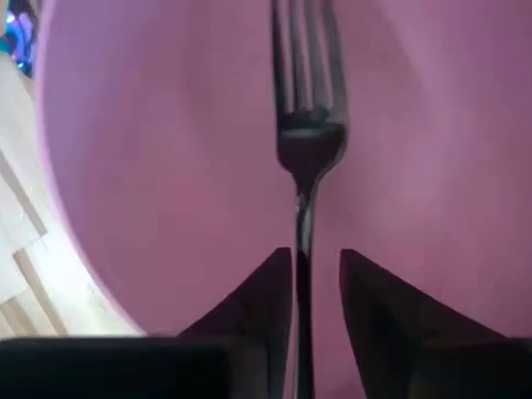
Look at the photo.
fingertips to the dark fork, forward component along the gripper's axis only? Round it. Reply in plain English. -> Approximately 0.05m.
Along the gripper's pointing direction, how far is the fingertip plane from the spoon? Round it. Reply in plain English. -> 0.12m or so.
State whether the spoon appears left or right of the gripper. Reply in plain English. -> Confirmed: left.
